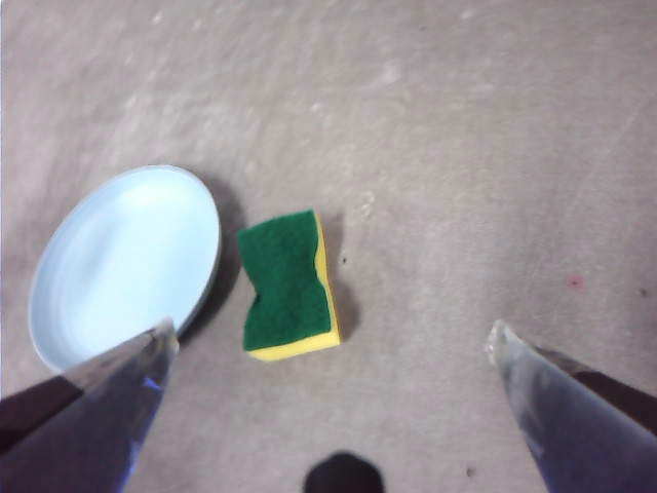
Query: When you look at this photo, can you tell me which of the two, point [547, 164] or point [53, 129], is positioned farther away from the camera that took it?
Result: Point [53, 129]
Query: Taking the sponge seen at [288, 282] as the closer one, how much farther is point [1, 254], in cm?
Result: About 18.9 cm
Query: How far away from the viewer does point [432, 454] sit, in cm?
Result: About 28.2 cm
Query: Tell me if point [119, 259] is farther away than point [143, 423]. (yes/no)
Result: Yes
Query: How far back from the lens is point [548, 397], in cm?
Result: About 10.6 cm
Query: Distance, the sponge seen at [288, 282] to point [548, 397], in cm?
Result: About 23.9 cm
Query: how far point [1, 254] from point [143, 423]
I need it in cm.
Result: About 52.4 cm
